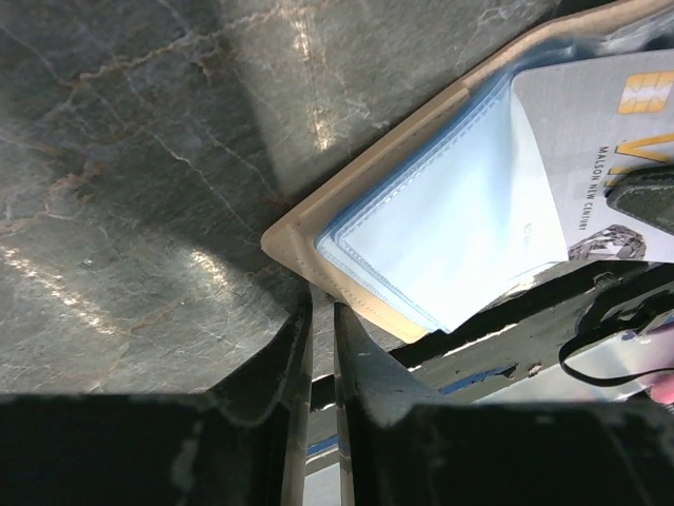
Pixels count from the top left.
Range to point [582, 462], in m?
Around 0.031 metres.
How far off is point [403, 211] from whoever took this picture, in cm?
I'd estimate 11.3 centimetres.
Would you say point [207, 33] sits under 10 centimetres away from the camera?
Yes.
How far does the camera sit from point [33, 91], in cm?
6.8 centimetres or so.
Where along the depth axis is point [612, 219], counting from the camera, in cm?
Close to 13.5 centimetres.
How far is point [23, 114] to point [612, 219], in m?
Around 0.145 metres.
